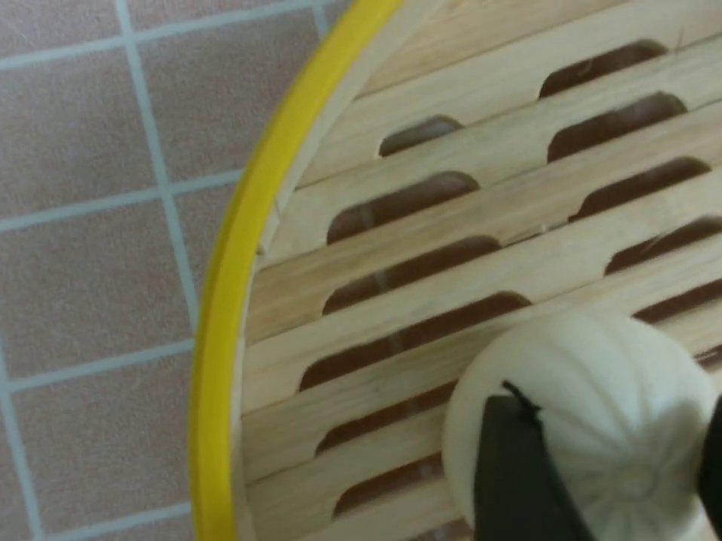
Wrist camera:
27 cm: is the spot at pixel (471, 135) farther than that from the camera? No
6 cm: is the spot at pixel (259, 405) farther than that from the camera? Yes
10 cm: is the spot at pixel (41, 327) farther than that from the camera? Yes
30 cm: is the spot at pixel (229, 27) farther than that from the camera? No
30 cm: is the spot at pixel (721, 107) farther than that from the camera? No
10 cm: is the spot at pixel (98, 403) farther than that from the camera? Yes
